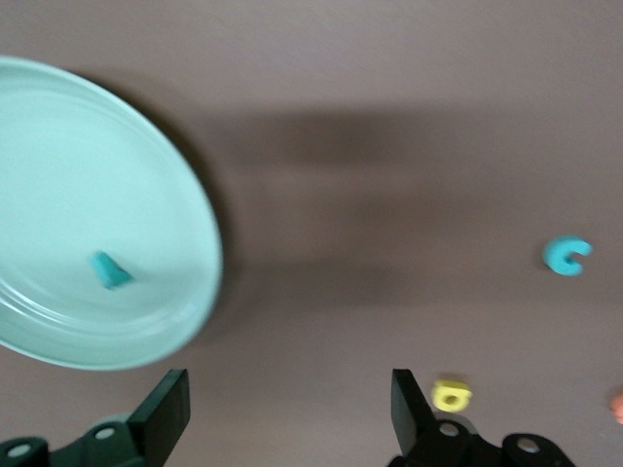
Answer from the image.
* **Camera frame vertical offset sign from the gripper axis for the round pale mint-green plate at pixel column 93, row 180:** up
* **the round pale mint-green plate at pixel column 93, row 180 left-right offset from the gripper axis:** left by 0.12 metres
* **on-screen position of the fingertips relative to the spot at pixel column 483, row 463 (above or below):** above
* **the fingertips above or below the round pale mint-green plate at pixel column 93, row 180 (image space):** below
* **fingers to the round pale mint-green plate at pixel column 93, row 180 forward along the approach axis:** 0.07 metres
